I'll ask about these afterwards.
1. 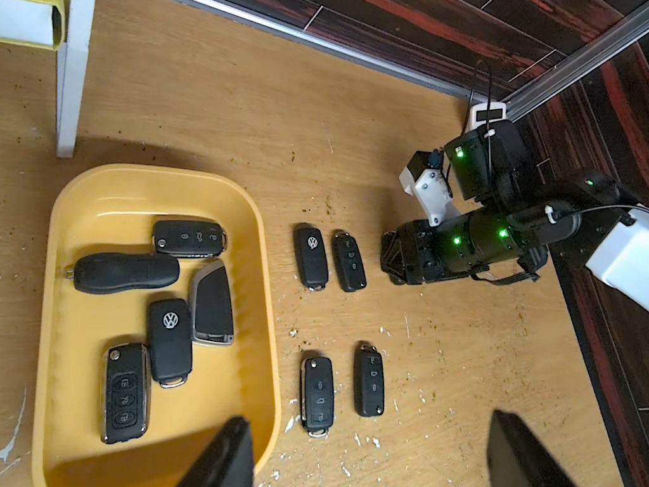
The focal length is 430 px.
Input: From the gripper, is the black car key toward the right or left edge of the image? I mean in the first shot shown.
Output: left
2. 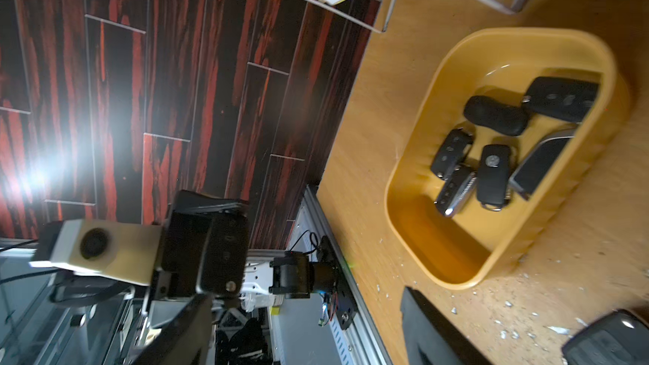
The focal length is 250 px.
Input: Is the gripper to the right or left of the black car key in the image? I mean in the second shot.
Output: left
